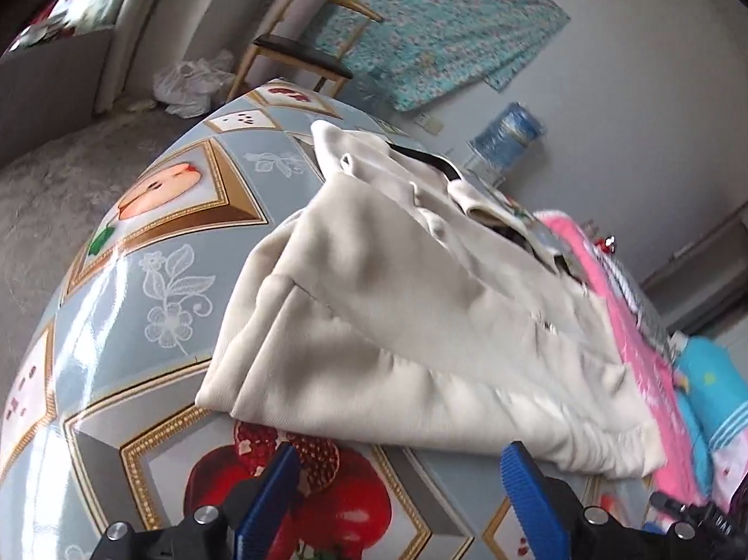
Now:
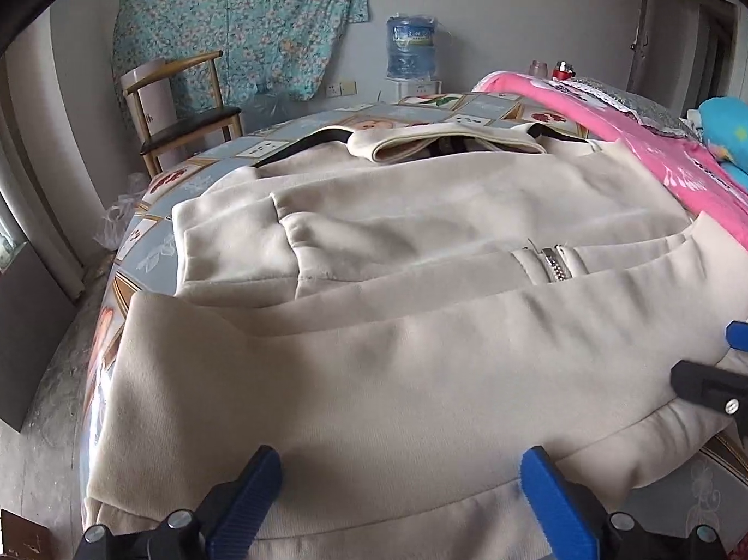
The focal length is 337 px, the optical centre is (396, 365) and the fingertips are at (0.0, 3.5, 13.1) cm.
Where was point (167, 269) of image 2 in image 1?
[280, 187]
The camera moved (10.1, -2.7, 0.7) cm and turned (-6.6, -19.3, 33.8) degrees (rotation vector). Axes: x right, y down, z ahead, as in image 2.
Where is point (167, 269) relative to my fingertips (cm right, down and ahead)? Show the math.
Same point in image 1: (280, 187)
Lens distortion: too large to triangulate
Depth by eye ≈ 21.0 cm
Right of the camera ≈ -17.9 cm
Down from the camera ≈ -7.4 cm
From the fingertips = (right, down, depth) − fingertips = (-17.9, -7.4, 21.0) − (0.0, 3.5, 13.1) = (-17.9, -10.9, 7.9) cm
Between the fingers? no
